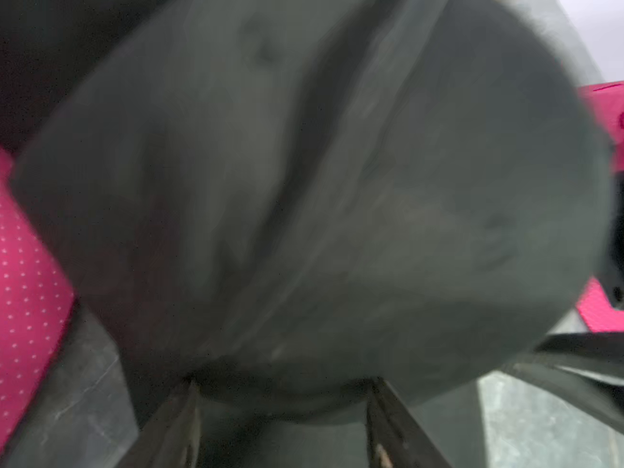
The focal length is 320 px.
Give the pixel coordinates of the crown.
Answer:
(310,157)

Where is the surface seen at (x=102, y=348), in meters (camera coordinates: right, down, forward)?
(-0.083, 0.042, 0.120)

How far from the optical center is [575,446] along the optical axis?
26.2 centimetres

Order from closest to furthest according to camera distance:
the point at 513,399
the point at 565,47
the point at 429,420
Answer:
the point at 429,420 < the point at 513,399 < the point at 565,47

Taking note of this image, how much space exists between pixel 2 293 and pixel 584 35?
672 mm

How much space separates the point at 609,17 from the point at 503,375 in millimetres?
497

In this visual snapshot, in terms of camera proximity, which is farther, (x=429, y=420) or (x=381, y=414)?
(x=429, y=420)

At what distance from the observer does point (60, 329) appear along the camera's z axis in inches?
4.12

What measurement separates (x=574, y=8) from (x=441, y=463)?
0.62 meters

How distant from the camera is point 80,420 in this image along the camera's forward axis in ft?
0.37

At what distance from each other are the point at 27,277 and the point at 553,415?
0.33m

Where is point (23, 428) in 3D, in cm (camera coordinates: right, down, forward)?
(-10.0, 6.3, 10.4)

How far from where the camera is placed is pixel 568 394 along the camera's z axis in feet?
0.38

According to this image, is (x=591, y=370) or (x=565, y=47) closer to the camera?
(x=591, y=370)

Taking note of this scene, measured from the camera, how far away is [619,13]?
454mm

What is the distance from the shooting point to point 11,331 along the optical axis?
96mm

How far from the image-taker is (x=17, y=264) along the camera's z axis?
101 millimetres

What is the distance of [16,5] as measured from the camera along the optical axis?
0.07m
